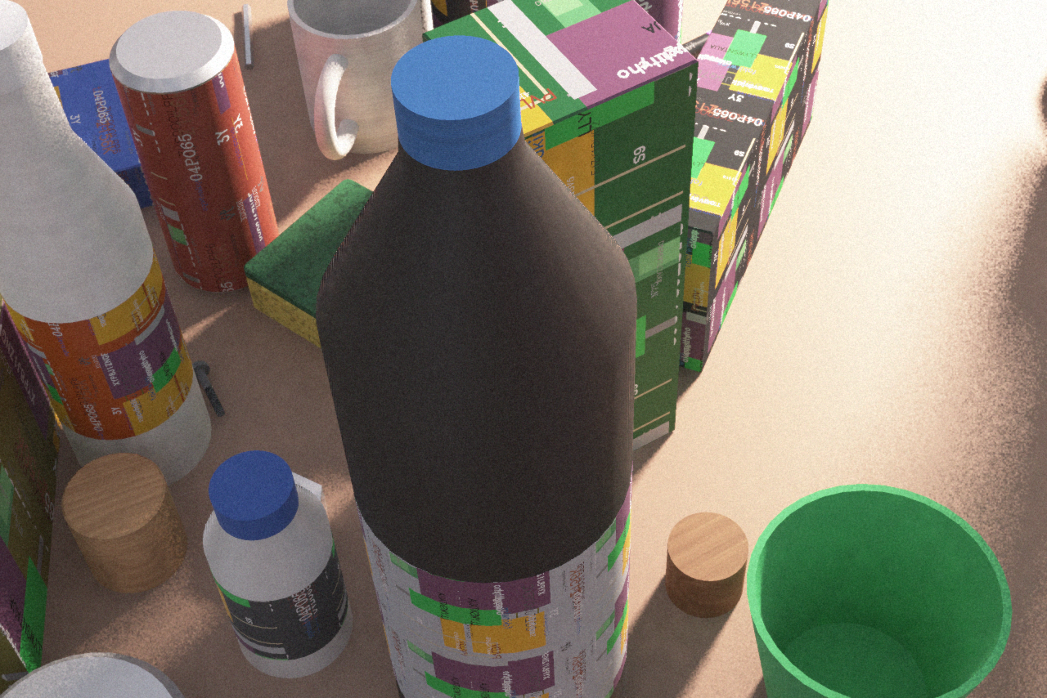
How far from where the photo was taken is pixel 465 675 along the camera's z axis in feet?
1.63

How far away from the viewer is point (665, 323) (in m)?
0.61

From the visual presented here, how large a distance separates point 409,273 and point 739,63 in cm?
35.2

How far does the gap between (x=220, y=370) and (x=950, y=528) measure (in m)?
0.34

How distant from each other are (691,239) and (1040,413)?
0.18 m

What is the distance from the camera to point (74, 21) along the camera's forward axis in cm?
87.1

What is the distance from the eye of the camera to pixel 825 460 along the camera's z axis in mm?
658

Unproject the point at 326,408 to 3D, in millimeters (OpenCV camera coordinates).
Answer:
(-89, 27, 687)

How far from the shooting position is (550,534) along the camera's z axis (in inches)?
17.14

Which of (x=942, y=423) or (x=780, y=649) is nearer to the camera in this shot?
(x=780, y=649)

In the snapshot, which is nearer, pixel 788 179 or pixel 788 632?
pixel 788 632

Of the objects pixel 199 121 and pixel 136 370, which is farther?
pixel 199 121

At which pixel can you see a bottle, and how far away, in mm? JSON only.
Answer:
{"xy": [276, 566], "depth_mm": 545}

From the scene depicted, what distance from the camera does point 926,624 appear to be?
58.0 cm

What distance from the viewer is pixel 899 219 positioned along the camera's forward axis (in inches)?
29.43

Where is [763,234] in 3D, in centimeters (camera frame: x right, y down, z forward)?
(11.8, -5.6, 74.5)

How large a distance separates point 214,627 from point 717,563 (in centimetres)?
20.5

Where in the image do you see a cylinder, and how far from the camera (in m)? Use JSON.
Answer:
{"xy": [706, 565], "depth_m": 0.594}

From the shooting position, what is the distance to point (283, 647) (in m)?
0.58
